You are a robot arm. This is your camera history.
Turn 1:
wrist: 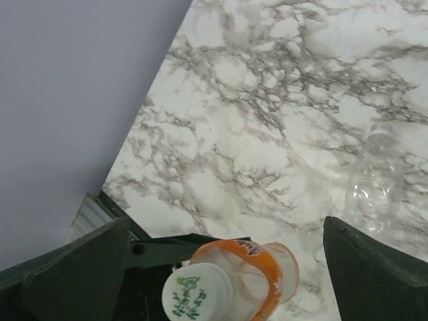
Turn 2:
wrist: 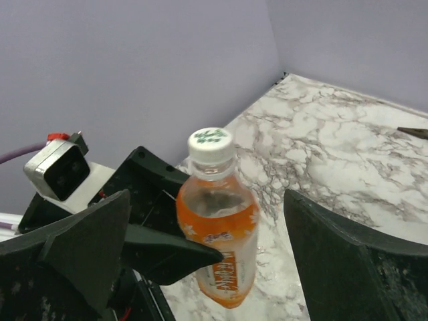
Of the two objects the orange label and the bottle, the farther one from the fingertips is the orange label.
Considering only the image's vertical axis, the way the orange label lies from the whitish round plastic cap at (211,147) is down.
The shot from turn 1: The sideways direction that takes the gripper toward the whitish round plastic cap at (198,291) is left.
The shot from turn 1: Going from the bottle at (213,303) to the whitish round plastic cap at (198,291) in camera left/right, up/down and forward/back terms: 7 mm to the left, 5 mm up and 2 mm forward.
